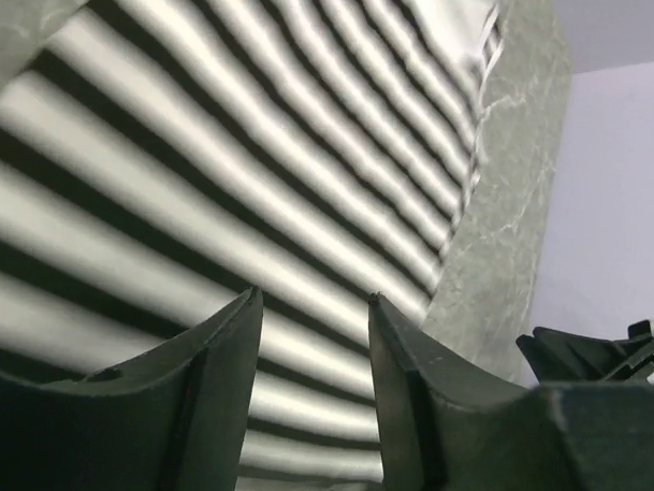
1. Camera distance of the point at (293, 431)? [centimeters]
31.8
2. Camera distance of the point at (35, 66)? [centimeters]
17.4
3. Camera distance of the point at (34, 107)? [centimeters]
17.5
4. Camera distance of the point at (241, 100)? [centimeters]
25.0
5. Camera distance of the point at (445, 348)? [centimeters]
9.5
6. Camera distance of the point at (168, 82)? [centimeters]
21.5
